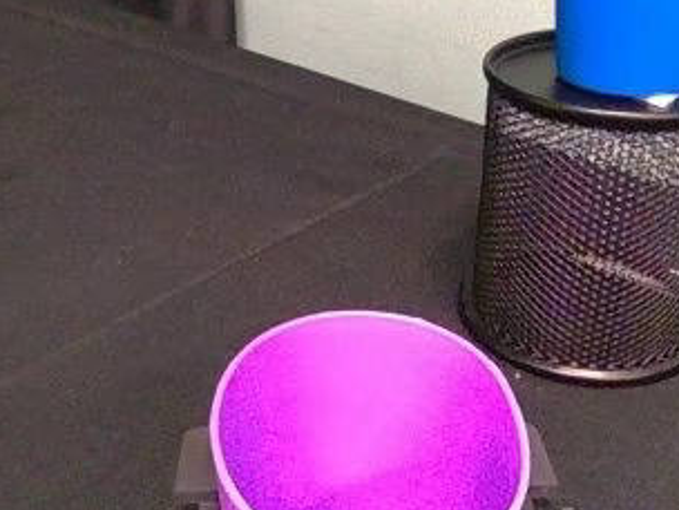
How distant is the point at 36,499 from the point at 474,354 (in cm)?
15.6

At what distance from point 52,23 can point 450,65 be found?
38.0 cm

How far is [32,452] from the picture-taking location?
0.27 m

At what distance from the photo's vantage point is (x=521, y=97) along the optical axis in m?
0.27

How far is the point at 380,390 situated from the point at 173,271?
0.21 meters

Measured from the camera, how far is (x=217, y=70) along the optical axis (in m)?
0.58

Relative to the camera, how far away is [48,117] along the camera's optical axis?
1.666ft

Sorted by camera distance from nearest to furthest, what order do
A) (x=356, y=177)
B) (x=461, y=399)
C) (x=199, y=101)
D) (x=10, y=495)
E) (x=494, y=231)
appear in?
(x=461, y=399) → (x=10, y=495) → (x=494, y=231) → (x=356, y=177) → (x=199, y=101)

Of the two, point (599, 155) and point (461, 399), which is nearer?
point (461, 399)

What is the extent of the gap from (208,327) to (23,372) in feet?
0.22

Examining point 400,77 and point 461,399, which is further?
point 400,77

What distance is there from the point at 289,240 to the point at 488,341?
10.7 centimetres

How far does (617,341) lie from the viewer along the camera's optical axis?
29.6 centimetres

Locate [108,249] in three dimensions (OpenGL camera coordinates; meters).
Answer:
(-0.100, 0.003, -0.377)

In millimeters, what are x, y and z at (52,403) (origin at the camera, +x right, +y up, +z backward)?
(-95, -49, -291)

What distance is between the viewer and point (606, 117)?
25.5 centimetres

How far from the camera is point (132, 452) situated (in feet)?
0.89

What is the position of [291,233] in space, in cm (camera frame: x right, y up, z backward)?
(-2.2, 1.0, -39.2)

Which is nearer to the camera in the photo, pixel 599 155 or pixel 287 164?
pixel 599 155

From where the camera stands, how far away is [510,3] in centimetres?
77.8

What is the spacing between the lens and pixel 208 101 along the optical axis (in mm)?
531

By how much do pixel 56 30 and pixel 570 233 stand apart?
1.674 feet

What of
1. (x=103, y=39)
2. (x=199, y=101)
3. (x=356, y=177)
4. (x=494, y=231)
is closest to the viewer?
(x=494, y=231)
